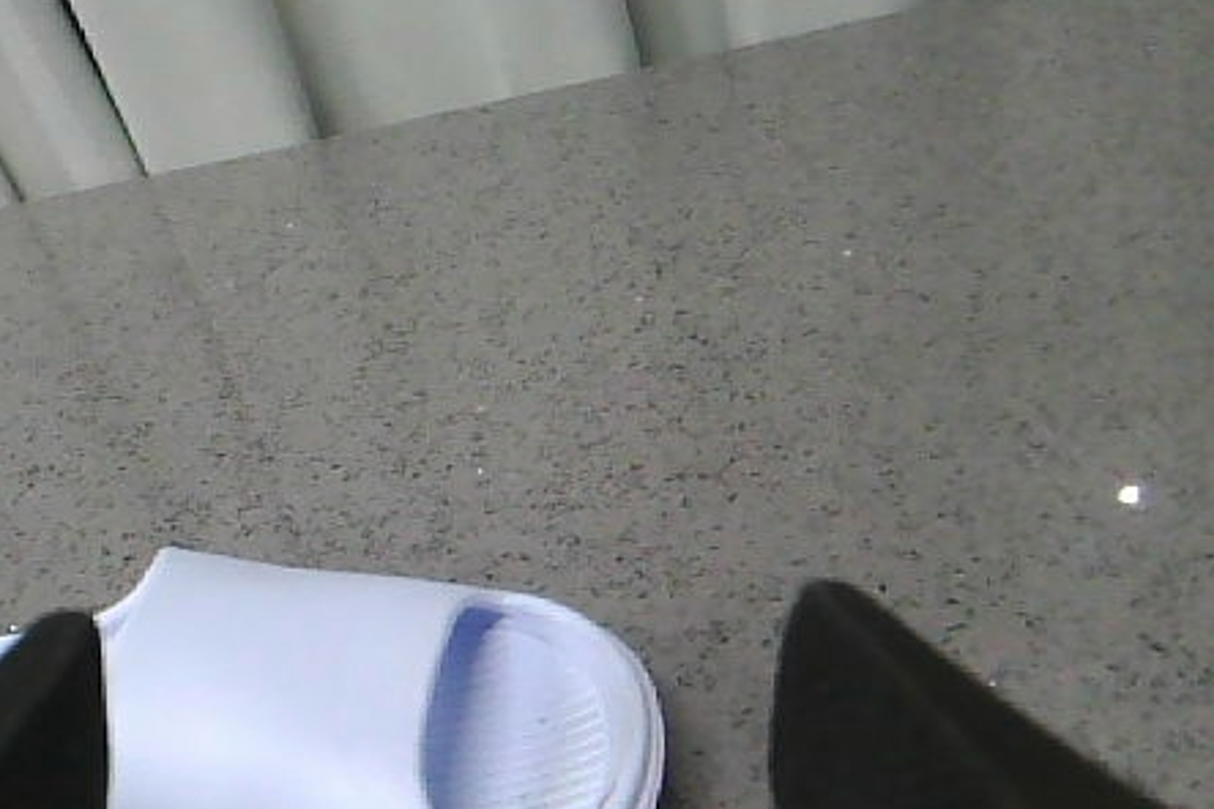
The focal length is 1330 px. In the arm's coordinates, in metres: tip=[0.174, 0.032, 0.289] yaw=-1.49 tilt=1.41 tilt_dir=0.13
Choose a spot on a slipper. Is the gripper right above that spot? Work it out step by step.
Slipper: pixel (384, 780)
Where the gripper would land: below the picture
Gap right in the picture ≈ -0.051 m
Gap up in the picture ≈ 0.112 m
Picture right, in the arm's axes = (cos(yaw), sin(yaw)) = (cos(-1.49), sin(-1.49)) = (0.081, -0.997)
Picture up, in the arm's axes = (-sin(yaw), cos(yaw)) = (0.997, 0.081)
Move = gap right × picture right + gap up × picture up = -0.051 × (0.081, -0.997) + 0.112 × (0.997, 0.081) = (0.108, 0.060) m
Goal = tip + move = (0.174, 0.032) + (0.108, 0.060) = (0.282, 0.092) m
Distance to move = √(0.108² + 0.060²) = 0.124 m
Lined up (within 0.02 m)? 0.124 ≥ 0.02, so no
